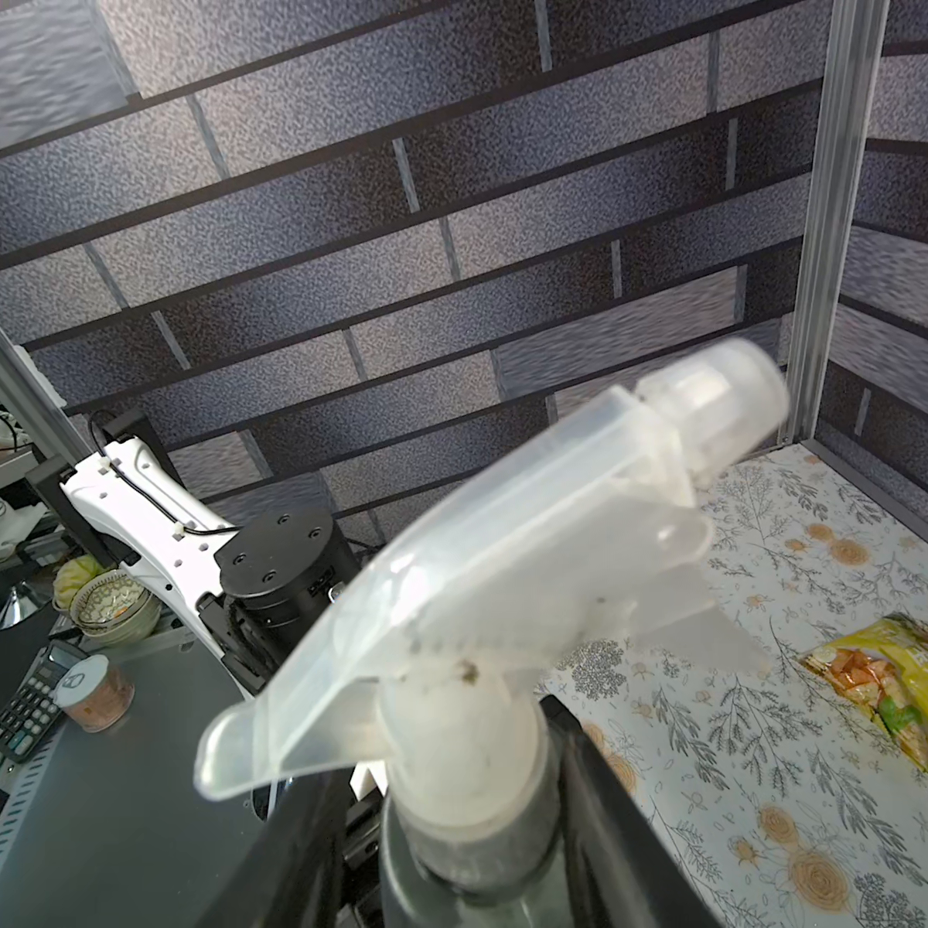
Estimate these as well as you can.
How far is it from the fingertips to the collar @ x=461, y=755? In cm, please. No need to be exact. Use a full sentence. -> The gap from the gripper tips to the collar @ x=461, y=755 is around 2 cm.
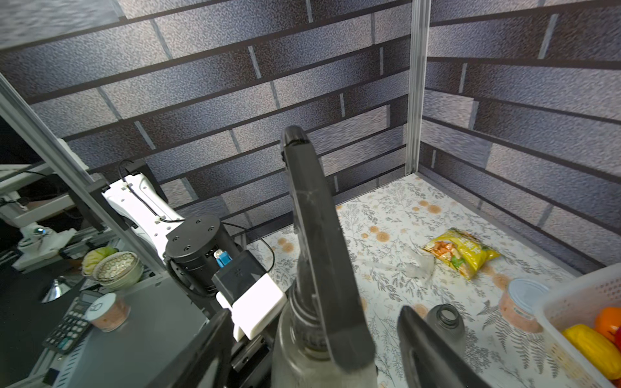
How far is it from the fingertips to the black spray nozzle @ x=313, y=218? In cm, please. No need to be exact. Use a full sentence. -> The gap from the gripper tips to the black spray nozzle @ x=313, y=218 is around 5 cm.
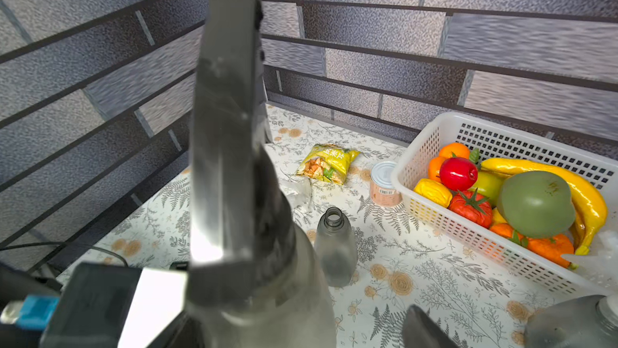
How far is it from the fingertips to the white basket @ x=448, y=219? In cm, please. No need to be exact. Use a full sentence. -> The gap from the gripper tips to the white basket @ x=448, y=219 is around 45 cm.
